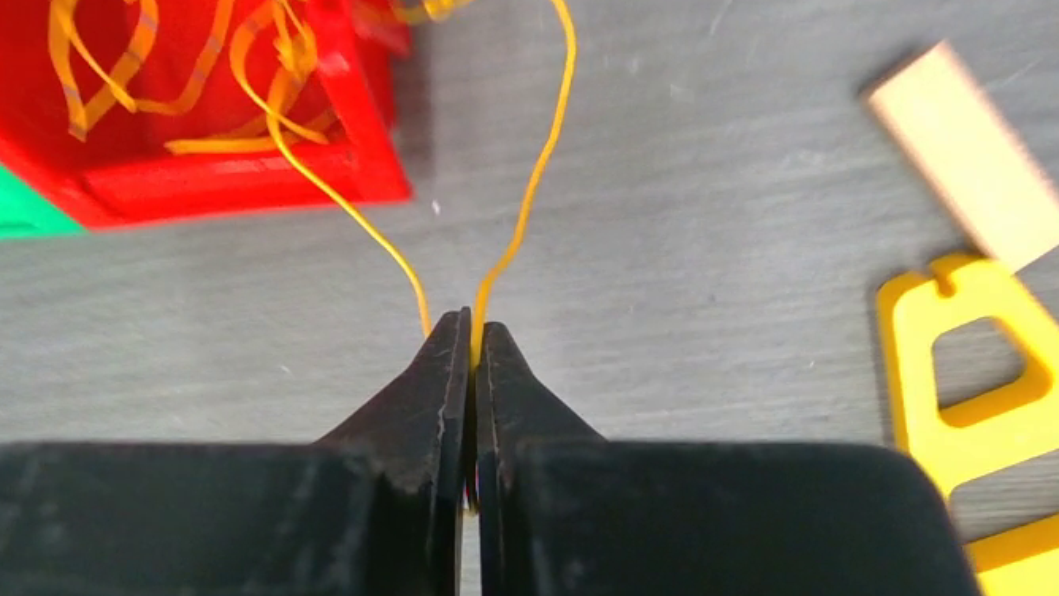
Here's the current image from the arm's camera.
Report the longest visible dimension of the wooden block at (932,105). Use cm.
7.5 cm.
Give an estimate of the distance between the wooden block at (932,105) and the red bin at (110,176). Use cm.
26.3 cm.
